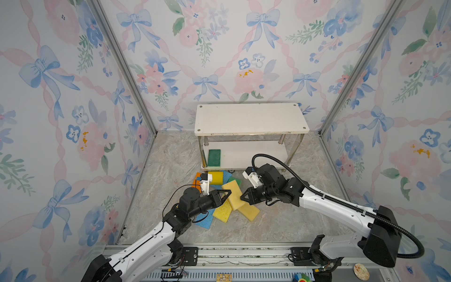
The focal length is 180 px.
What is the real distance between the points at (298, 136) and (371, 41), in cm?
54.8
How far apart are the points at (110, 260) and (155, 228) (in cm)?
13.3
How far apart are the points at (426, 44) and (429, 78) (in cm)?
12.7
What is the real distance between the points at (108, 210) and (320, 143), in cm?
127.5
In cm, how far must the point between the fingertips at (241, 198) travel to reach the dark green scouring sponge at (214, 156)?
32.1
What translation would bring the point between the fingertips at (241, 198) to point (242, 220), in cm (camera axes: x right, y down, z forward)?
1.3, 13.5, 9.4
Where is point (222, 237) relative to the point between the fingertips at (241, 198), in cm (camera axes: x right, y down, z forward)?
-8.4, 19.2, 4.6
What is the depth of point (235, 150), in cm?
104.7
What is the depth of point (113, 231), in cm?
83.4
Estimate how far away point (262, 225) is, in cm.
84.5
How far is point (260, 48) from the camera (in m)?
0.855
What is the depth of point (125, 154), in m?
0.920
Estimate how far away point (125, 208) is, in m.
0.937
